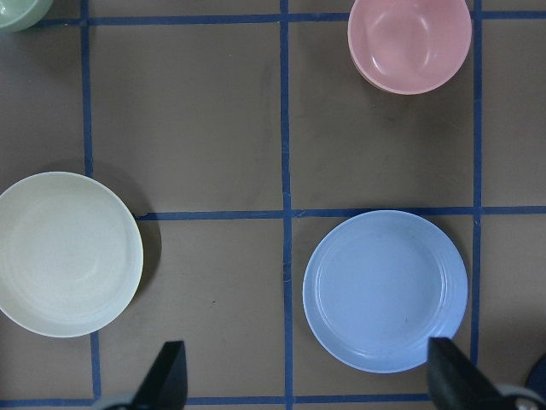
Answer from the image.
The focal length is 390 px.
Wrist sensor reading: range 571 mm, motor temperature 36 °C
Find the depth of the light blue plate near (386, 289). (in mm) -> 498
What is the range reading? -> 571 mm
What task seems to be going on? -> Picking up or arranging dishes
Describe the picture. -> Seen from above, several plates and bowls in white, pink, green and blue sit on a brownish-grey surface marked with a grid of blue lines, with dark gripper fingers at the bottom edge.
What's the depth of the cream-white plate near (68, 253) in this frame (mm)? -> 492
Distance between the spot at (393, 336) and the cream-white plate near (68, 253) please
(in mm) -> 422
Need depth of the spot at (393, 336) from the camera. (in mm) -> 500
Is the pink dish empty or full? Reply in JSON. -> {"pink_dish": "empty"}
